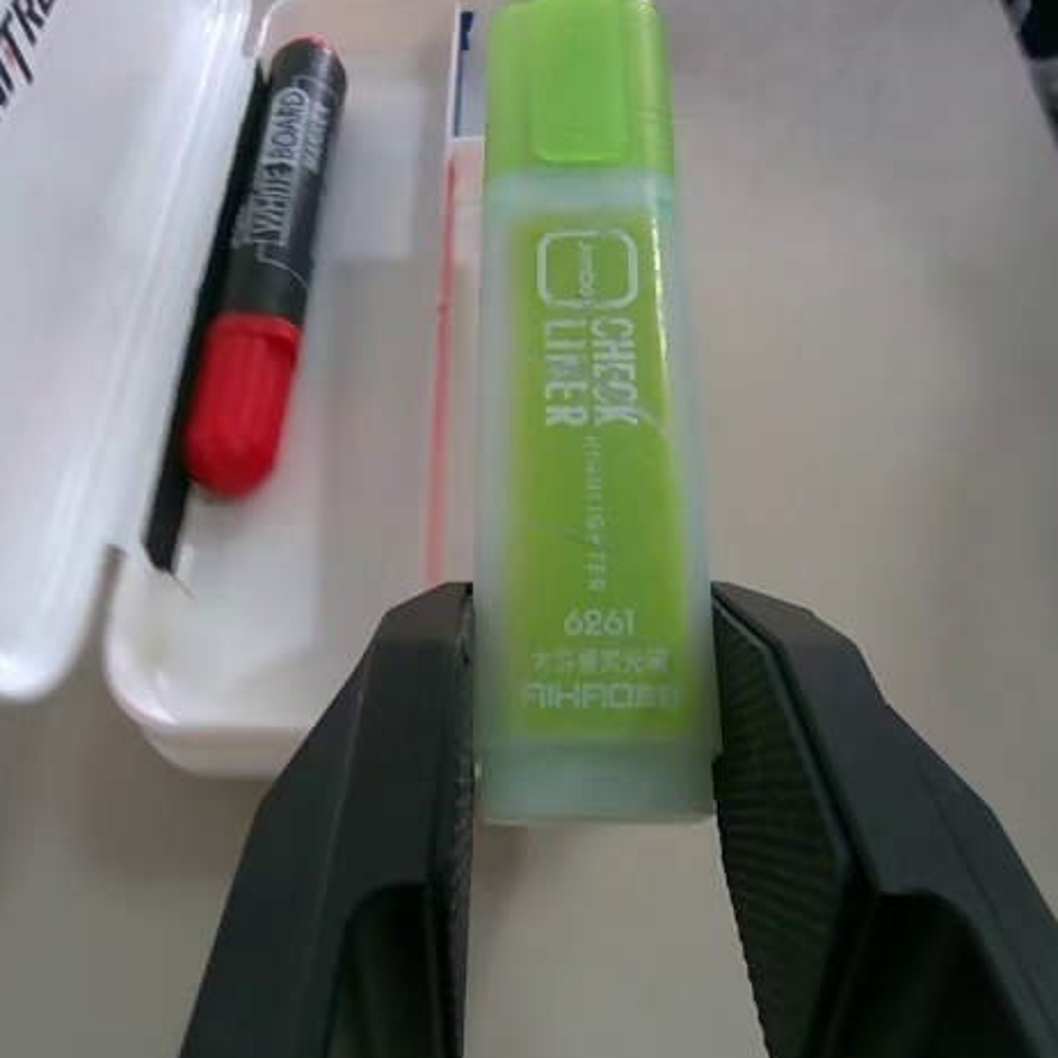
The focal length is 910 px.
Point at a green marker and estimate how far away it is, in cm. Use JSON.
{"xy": [597, 668], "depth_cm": 8.7}
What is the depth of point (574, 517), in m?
0.092
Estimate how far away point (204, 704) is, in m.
0.142
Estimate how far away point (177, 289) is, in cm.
16.6
